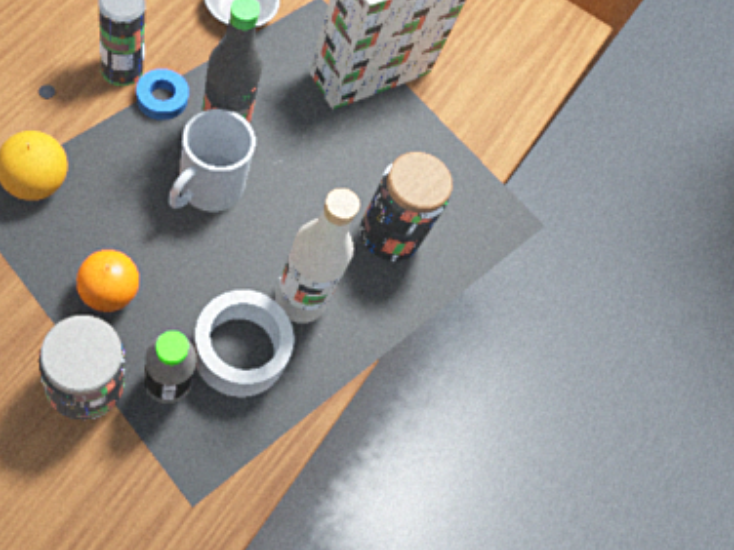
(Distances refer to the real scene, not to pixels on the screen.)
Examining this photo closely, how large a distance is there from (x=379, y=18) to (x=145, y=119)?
1.015 feet

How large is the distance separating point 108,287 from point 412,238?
34.0 centimetres

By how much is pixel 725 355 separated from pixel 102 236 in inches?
64.03

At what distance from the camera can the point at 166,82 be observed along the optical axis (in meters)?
1.12

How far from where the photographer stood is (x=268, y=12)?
1.20m

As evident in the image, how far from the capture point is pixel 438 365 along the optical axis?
2036 mm

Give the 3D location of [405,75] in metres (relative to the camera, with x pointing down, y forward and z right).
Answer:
(-0.258, 1.203, 0.049)

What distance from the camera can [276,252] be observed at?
1.08m

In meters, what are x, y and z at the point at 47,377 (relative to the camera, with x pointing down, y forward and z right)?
(0.098, 0.869, -0.304)

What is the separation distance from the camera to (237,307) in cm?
100.4

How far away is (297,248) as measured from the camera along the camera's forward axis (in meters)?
0.93

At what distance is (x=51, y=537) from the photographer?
0.90m

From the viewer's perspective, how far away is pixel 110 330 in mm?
896

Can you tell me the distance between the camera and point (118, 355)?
2.914 feet

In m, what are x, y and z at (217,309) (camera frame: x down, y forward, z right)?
(0.037, 0.984, -0.159)
